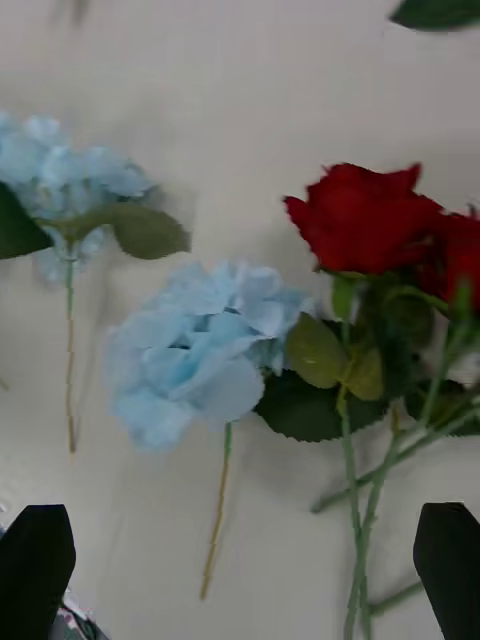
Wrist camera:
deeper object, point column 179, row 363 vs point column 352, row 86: point column 352, row 86
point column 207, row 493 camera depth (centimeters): 33.8
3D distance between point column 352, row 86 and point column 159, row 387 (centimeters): 24.5
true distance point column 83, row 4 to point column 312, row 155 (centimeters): 33.6
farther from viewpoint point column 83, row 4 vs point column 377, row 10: point column 83, row 4
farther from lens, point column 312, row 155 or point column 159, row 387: point column 312, row 155
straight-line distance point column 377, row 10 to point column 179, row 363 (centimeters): 27.4
